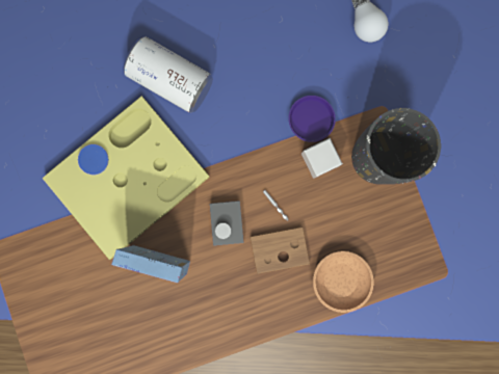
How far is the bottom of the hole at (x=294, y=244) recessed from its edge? Roughly 0.5 cm.
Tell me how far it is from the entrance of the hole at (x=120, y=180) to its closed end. Roughly 1.0 cm.
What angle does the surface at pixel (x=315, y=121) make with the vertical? Roughly 90 deg.
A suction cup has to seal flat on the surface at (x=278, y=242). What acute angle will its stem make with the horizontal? Roughly 90 deg.
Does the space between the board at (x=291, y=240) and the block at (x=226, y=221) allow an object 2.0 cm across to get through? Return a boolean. False
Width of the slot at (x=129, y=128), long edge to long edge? Roughly 4.0 cm.
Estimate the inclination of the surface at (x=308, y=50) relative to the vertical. Roughly 90 deg.
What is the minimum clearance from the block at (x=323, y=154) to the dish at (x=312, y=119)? Roughly 0.5 cm.
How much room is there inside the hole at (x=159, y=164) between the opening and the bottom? Roughly 0.9 cm.
